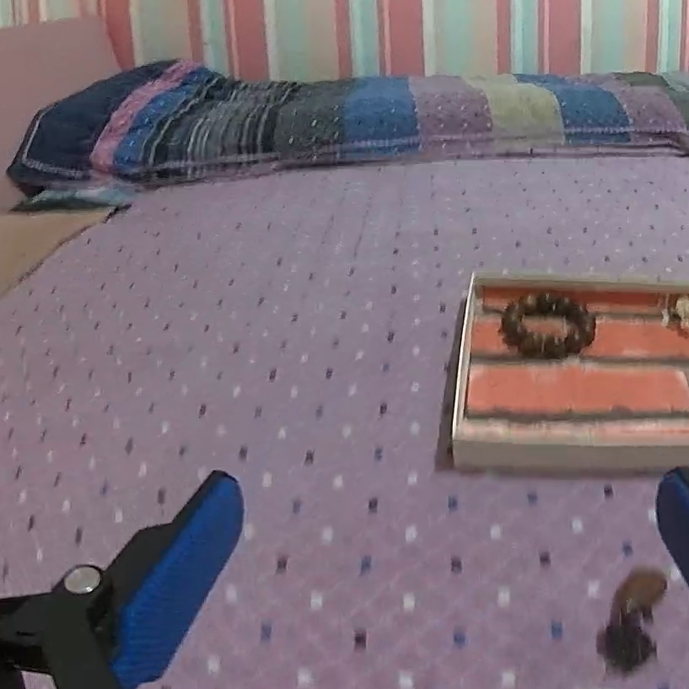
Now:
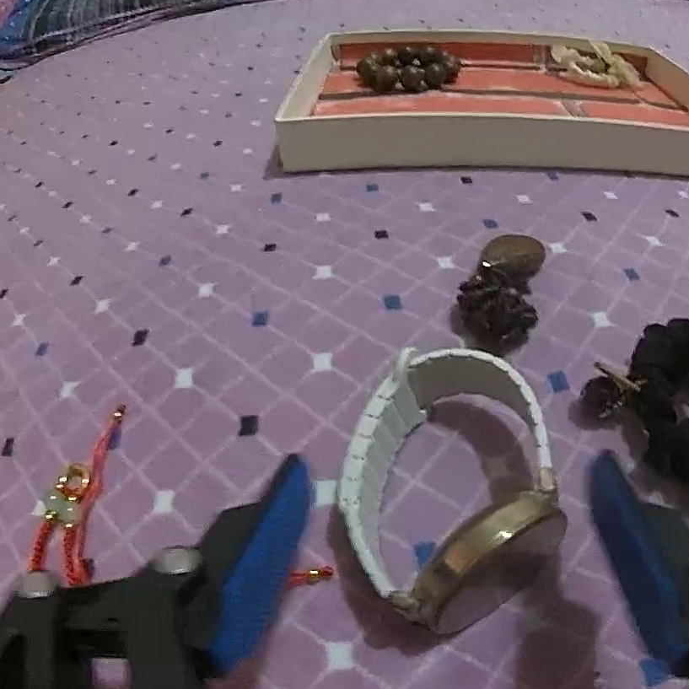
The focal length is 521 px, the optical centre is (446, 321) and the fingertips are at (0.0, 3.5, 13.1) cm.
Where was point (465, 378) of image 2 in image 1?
out of view
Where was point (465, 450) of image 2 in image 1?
out of view
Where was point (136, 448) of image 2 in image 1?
out of view
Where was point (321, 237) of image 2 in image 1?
[497, 557]
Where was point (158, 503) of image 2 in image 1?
out of view
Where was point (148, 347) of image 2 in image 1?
[370, 652]
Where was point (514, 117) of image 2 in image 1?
[651, 443]
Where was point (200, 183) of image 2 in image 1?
[376, 463]
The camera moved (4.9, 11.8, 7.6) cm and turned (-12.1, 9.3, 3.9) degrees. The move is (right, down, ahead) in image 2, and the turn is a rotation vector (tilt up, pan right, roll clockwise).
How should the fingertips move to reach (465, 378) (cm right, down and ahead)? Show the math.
Match in image 1: out of view, so can't triangulate
Depth by eye ~ 15.7 cm
Right of the camera = (x - centre x) * depth / focal length = (465 - 446) * 15.7 / 521 = 0.6 cm
Down from the camera = (y - centre y) * depth / focal length = (378 - 321) * 15.7 / 521 = 1.7 cm
From the fingertips = (right, down, depth) - fingertips = (0.6, 1.7, 15.7) - (0.0, 3.5, 13.1) = (0.6, -1.8, 2.6) cm
Between the fingers? no
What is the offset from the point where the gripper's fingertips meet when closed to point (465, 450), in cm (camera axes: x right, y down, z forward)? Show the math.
Match in image 1: out of view, so can't triangulate
Depth by eye ~ 15.9 cm
Right of the camera = (x - centre x) * depth / focal length = (465 - 446) * 15.9 / 521 = 0.6 cm
Down from the camera = (y - centre y) * depth / focal length = (450 - 321) * 15.9 / 521 = 3.9 cm
From the fingertips = (right, down, depth) - fingertips = (0.6, 3.9, 15.9) - (0.0, 3.5, 13.1) = (0.6, 0.4, 2.8) cm
Between the fingers? no
